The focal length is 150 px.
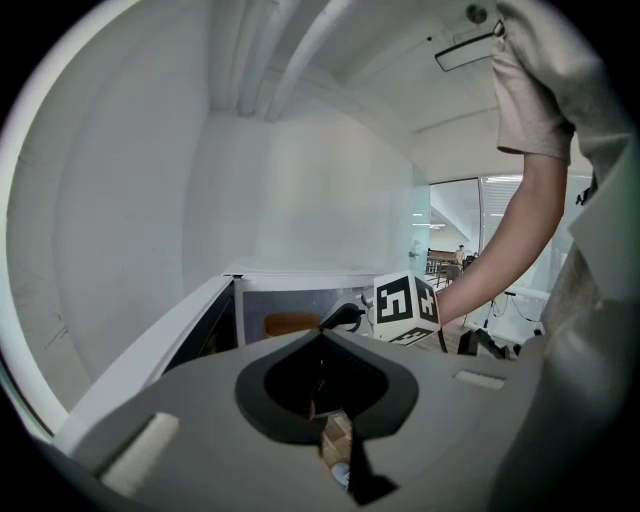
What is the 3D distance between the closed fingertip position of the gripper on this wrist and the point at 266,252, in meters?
1.069

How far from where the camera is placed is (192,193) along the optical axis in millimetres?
821

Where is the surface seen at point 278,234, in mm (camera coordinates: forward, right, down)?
(1130, -302, -150)

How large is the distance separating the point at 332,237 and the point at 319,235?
0.433 feet

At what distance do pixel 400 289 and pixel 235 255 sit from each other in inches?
42.70

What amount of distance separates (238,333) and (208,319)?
0.153m

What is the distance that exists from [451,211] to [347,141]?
3262mm

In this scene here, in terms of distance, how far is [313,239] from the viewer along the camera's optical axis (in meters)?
1.262

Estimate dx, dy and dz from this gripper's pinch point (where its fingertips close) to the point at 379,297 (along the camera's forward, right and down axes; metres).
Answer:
(0.080, 0.075, 0.005)

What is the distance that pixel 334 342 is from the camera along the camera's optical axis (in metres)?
0.089

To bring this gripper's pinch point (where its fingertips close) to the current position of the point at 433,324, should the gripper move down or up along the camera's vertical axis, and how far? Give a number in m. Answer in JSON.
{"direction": "down", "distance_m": 0.031}

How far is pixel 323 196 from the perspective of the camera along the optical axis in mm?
1269

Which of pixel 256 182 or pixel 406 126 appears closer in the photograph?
pixel 256 182

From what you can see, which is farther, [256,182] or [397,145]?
[397,145]

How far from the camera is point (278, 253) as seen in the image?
114.2cm

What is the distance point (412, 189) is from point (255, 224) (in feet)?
7.056

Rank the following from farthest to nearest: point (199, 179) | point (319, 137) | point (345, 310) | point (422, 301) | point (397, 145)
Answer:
point (397, 145), point (319, 137), point (199, 179), point (345, 310), point (422, 301)

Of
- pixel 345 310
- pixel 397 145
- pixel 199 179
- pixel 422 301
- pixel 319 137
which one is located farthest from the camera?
pixel 397 145

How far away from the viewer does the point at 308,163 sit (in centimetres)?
118.2

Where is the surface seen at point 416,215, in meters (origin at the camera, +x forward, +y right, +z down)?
(1.965, 1.460, -0.571)

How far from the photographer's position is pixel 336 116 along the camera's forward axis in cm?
127.7

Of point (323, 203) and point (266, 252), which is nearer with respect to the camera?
point (266, 252)

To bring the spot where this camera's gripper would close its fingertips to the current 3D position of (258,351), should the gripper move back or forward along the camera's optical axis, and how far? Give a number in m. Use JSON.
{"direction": "back", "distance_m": 0.037}

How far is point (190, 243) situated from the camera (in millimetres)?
851

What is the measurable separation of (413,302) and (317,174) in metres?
1.320

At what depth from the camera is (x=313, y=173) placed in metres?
1.209

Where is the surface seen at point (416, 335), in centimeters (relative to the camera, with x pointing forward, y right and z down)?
(14.9, 11.8, 9.8)
